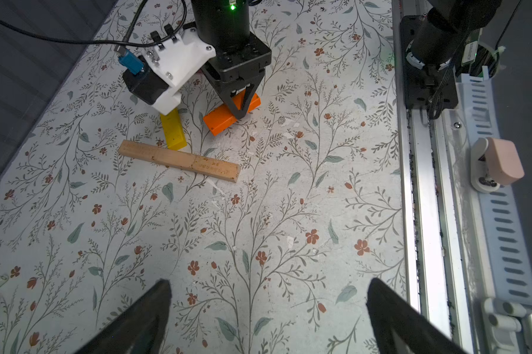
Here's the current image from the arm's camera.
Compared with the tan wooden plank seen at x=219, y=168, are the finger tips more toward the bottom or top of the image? Bottom
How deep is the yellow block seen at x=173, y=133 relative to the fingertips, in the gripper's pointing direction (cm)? Roughly 27.5 centimetres
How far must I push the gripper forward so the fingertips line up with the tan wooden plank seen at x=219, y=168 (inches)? Roughly 8.6 inches
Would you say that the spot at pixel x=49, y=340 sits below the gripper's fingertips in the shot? Yes
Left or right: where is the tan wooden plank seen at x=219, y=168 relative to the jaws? Left
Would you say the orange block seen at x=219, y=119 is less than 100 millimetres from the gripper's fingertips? No
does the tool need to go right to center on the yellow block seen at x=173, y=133 No
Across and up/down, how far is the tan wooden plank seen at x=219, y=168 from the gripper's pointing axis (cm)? Left: 7.4 centimetres; down: 4.2 centimetres
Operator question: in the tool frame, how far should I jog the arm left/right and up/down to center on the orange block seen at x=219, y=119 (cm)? Left: 7.3 centimetres; up: 2.3 centimetres
